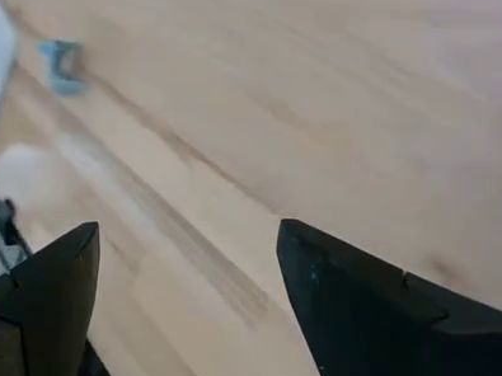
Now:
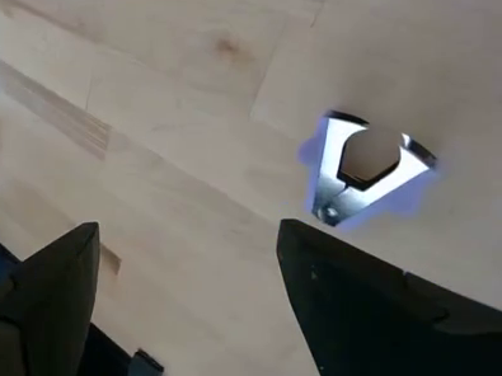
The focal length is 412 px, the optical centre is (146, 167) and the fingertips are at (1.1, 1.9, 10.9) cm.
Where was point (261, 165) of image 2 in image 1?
out of view
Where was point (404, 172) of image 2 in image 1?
out of view
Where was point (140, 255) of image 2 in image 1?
out of view
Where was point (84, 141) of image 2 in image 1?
[236, 303]
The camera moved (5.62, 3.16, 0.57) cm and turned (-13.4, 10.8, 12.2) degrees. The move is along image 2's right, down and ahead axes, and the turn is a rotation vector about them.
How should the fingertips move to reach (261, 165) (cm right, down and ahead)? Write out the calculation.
Same point in image 1: out of view, so can't triangulate
Estimated depth ~ 19.9 cm
Right of the camera = (x - centre x) * depth / focal length = (261 - 146) * 19.9 / 412 = 5.6 cm
Down from the camera = (y - centre y) * depth / focal length = (165 - 167) * 19.9 / 412 = -0.1 cm
From the fingertips = (right, down, depth) - fingertips = (5.6, -0.1, 19.9) - (1.1, 1.9, 10.9) = (4.5, -2.0, 9.0) cm
Would the fingertips close on that exact spot? no
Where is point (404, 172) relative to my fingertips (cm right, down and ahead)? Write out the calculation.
Same point in image 1: out of view, so can't triangulate
Estimated depth ~ 14.8 cm
Right of the camera = (x - centre x) * depth / focal length = (404 - 146) * 14.8 / 412 = 9.3 cm
Down from the camera = (y - centre y) * depth / focal length = (172 - 167) * 14.8 / 412 = 0.2 cm
From the fingertips = (right, down, depth) - fingertips = (9.3, 0.2, 14.8) - (1.1, 1.9, 10.9) = (8.2, -1.7, 3.9) cm
Would the fingertips close on that exact spot? no
